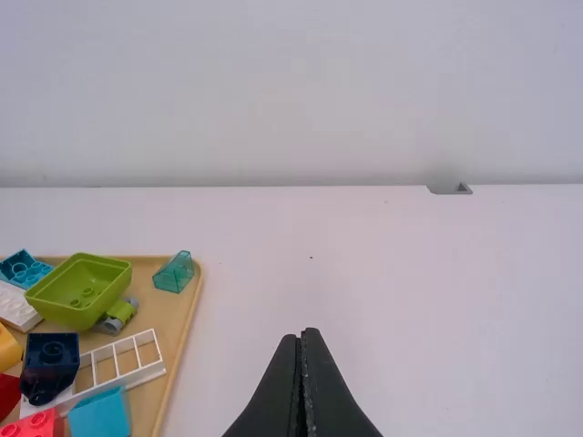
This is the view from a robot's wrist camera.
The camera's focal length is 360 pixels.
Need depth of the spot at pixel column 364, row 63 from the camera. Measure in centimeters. Approximately 50.1cm.
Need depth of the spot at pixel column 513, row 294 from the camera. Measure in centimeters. Approximately 37.1cm.
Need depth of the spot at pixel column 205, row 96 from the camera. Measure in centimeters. Approximately 52.0cm.
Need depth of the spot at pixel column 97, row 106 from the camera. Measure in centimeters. Approximately 52.3cm.
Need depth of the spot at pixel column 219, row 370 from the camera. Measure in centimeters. Approximately 29.6cm.
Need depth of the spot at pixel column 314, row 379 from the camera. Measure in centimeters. Approximately 6.7cm.
